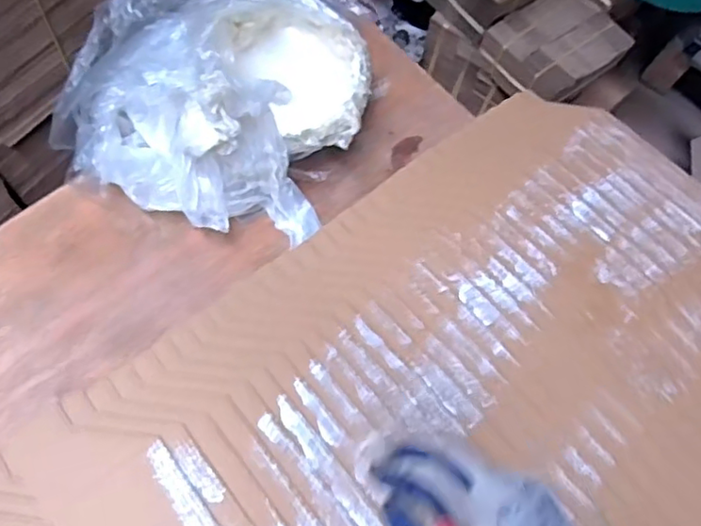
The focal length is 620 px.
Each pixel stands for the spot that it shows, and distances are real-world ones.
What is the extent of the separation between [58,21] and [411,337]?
82.0 cm

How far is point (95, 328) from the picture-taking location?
58.2 centimetres

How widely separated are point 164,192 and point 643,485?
497mm

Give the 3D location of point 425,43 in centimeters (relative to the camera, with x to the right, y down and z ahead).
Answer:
(16.6, -50.0, 145.3)

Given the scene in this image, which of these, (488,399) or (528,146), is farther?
(528,146)

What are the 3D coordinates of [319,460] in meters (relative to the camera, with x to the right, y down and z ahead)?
(-0.026, 0.157, 0.495)

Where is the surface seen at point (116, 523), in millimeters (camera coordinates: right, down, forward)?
(-182, 202, 465)

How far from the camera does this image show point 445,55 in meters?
1.40

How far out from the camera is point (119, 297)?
59.3 centimetres

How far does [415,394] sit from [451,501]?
182 millimetres

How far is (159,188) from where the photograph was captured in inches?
23.20

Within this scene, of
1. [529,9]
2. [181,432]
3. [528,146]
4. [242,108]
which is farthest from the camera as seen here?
[529,9]

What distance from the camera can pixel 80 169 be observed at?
599 mm

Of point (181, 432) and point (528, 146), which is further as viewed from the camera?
point (528, 146)

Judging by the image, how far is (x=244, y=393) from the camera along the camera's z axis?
1.668 ft

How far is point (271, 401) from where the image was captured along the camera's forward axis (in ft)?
1.67

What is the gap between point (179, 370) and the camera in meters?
0.51

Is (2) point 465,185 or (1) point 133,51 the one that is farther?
(2) point 465,185

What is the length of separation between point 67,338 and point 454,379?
0.36 m

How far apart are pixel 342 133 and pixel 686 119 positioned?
1.45m

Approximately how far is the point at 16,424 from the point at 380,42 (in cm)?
56.2

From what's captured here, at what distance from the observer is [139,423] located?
0.48 meters

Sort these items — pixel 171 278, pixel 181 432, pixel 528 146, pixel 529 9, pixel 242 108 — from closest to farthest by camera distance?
pixel 181 432, pixel 242 108, pixel 171 278, pixel 528 146, pixel 529 9
